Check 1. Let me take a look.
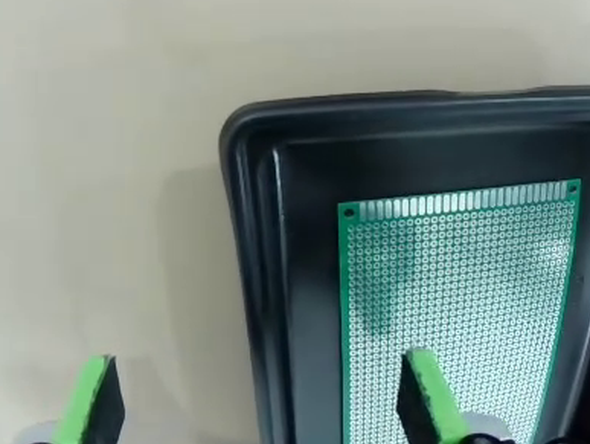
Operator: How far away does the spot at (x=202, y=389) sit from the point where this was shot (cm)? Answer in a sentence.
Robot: The spot at (x=202, y=389) sits about 17.5 centimetres away.
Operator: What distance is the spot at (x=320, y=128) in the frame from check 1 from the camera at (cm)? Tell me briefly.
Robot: Approximately 11.7 centimetres.
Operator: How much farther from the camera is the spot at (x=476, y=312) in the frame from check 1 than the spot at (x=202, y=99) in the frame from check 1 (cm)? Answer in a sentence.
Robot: The spot at (x=476, y=312) in the frame from check 1 is 3.3 centimetres farther back.
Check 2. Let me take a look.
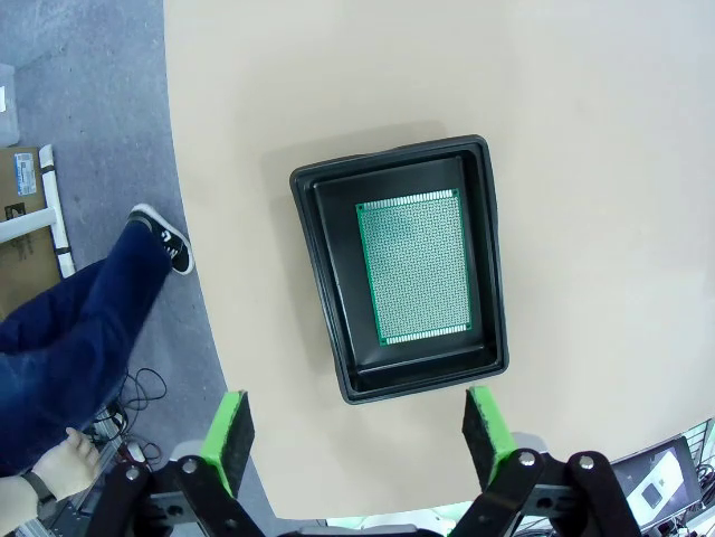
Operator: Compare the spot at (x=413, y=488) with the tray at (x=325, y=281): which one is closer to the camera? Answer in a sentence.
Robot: That's the tray at (x=325, y=281).
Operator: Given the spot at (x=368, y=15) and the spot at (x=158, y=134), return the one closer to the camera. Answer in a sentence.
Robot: The spot at (x=368, y=15) is closer to the camera.
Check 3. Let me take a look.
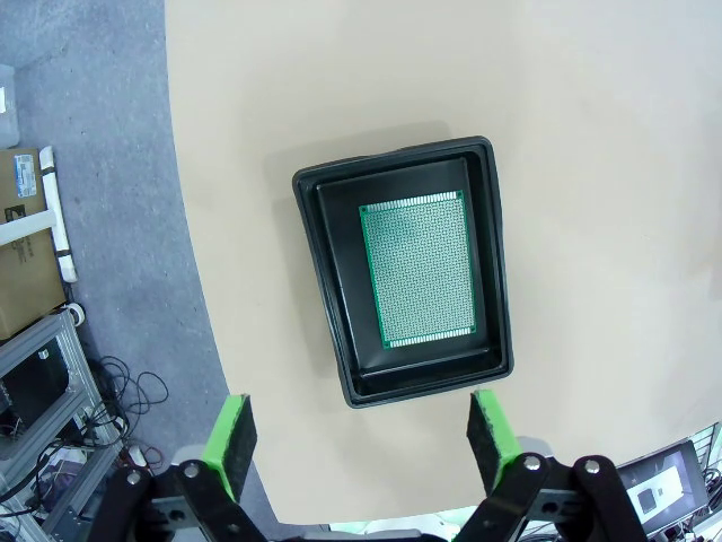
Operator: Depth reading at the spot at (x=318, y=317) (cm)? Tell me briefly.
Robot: Looks like 32.5 centimetres.
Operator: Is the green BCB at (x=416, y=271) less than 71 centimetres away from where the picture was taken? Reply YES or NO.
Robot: YES
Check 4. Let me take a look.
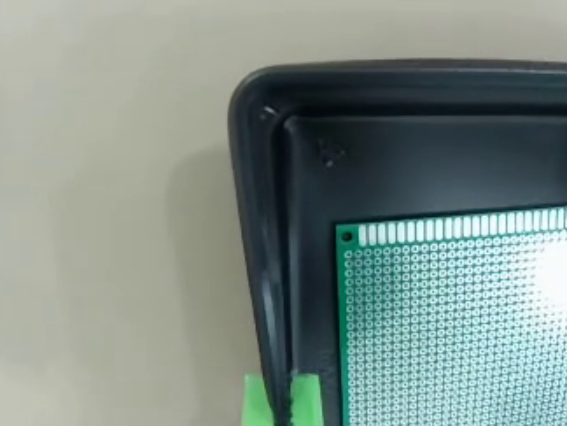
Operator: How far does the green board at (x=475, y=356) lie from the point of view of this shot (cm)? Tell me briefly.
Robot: Roughly 17.0 centimetres.
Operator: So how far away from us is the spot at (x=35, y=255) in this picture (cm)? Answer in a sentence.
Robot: Its depth is about 15.8 centimetres.
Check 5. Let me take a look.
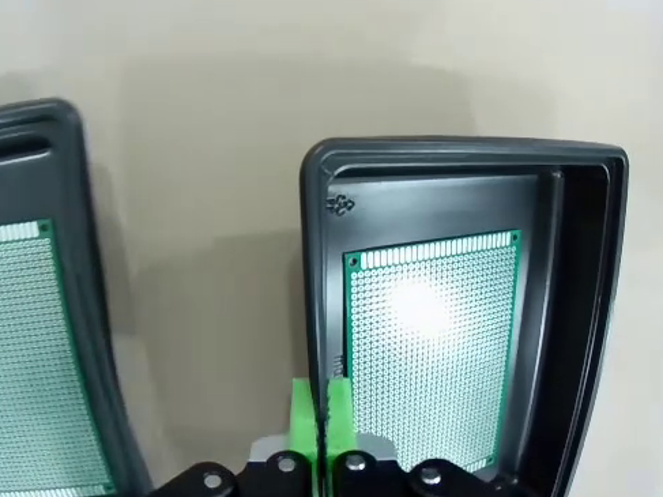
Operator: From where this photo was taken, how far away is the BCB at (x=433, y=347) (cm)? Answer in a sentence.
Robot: That's 18.2 centimetres.
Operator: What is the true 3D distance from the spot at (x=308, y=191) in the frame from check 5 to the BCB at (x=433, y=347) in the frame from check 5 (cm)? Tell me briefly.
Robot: About 9.1 centimetres.
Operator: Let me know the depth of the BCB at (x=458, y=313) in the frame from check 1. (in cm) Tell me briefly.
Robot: 17.2 centimetres.
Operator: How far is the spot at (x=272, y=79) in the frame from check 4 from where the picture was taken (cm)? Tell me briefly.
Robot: About 11.8 centimetres from the camera.
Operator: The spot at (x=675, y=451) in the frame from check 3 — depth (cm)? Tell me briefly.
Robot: Estimated at 57.0 centimetres.
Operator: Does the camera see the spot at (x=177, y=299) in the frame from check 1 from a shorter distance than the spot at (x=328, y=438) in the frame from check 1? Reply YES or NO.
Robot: YES
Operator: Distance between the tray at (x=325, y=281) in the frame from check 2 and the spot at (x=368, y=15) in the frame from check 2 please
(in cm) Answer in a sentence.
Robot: That's roughly 20.1 centimetres.
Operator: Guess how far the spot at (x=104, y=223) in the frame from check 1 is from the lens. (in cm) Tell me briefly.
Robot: Roughly 15.0 centimetres.
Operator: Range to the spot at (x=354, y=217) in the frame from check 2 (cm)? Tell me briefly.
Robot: About 29.9 centimetres from the camera.
